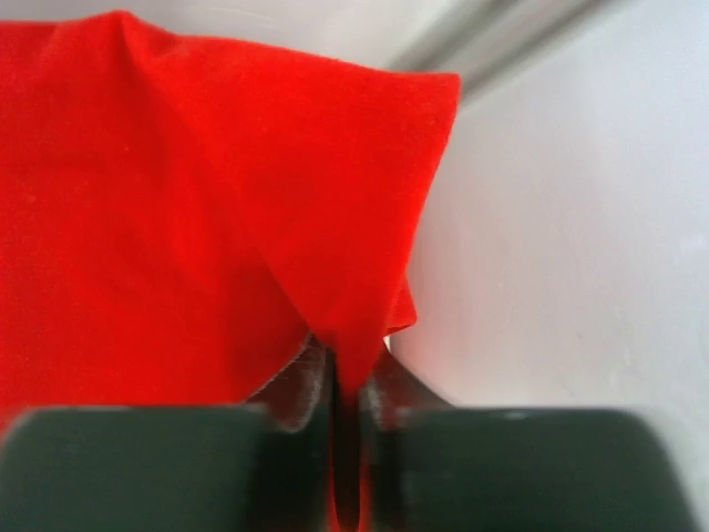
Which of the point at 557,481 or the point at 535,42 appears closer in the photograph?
the point at 557,481

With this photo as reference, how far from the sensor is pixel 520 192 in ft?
0.624

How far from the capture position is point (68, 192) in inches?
6.36

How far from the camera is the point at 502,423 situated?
0.121 feet

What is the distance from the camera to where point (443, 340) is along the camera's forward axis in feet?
0.789

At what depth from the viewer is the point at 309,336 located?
0.405ft

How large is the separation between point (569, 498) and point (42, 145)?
0.644ft

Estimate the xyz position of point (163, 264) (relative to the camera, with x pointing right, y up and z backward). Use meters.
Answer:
(-0.070, 0.001, -0.160)

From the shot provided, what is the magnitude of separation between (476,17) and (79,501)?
19.8 cm

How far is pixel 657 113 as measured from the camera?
0.144 m

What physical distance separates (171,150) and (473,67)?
13.3 cm

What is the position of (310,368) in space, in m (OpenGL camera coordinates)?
(-0.010, -0.023, -0.099)

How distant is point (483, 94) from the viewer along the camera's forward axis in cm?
19.8

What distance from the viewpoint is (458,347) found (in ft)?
0.761

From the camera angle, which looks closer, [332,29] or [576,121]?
[576,121]

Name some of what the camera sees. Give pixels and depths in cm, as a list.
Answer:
- red shirt (167, 198): 16.1 cm

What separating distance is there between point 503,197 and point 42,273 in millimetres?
189

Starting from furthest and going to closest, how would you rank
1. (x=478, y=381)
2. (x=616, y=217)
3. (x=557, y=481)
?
(x=478, y=381), (x=616, y=217), (x=557, y=481)
